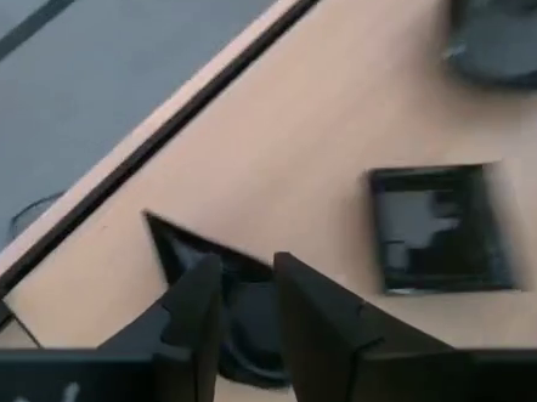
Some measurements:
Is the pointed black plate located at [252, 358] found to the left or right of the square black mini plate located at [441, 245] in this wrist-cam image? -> left
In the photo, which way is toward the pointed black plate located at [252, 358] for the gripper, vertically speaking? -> down
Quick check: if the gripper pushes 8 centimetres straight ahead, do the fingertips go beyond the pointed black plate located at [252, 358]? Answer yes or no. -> yes
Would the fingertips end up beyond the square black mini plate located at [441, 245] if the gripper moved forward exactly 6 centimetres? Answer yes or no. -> no
